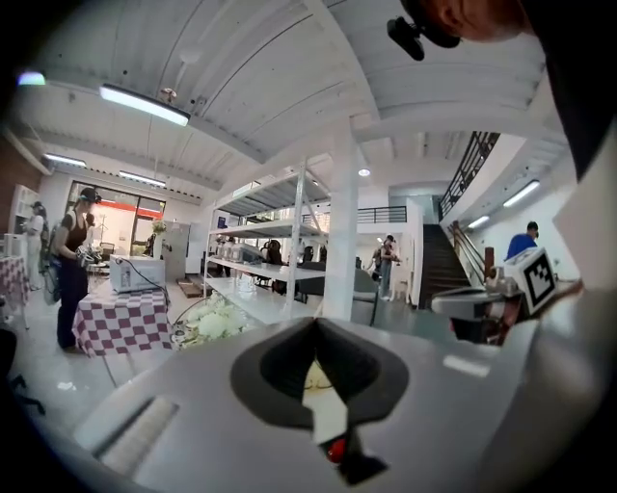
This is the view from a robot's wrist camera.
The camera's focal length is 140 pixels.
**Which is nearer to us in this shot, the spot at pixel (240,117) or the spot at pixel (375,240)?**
the spot at pixel (240,117)

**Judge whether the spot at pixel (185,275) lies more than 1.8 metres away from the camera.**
yep

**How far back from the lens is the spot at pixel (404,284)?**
3.24 metres

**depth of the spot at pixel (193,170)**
2.61 metres

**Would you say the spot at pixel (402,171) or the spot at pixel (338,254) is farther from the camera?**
the spot at pixel (402,171)

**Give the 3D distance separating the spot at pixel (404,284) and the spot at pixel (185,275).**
6.42 metres

